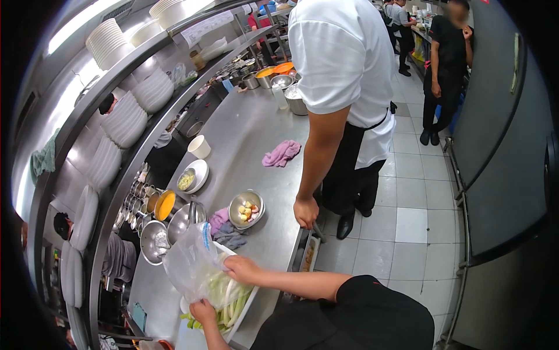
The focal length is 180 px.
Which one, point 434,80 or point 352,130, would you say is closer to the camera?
point 352,130

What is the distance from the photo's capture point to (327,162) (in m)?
0.517

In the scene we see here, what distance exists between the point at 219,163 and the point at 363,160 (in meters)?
0.812

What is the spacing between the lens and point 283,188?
30.70 inches

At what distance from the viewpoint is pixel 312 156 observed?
49.7 cm

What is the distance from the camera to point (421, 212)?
50.41 inches

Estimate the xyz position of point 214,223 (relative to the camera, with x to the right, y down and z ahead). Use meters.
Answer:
(-0.333, 0.215, 0.760)

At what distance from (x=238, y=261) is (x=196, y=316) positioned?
10.67 inches

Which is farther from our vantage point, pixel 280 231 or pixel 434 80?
pixel 434 80

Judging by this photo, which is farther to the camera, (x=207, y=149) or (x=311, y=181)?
(x=207, y=149)

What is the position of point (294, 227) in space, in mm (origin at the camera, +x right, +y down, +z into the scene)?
(30, 192, 663)

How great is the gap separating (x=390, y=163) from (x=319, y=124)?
166.4 cm

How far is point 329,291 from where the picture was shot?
1.245 feet

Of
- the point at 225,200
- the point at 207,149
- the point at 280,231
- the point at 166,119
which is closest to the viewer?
the point at 166,119

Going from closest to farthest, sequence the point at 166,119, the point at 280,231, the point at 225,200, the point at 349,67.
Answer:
the point at 349,67
the point at 166,119
the point at 280,231
the point at 225,200

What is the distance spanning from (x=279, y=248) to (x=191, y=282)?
0.344m

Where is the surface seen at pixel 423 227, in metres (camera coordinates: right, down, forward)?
(1.209, 0.444, 1.192)

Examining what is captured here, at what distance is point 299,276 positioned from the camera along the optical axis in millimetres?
420

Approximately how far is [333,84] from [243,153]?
793 mm

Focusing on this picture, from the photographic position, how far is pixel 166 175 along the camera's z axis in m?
1.921

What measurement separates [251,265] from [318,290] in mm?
204

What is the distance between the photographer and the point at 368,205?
131.4cm

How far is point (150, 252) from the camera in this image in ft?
2.405
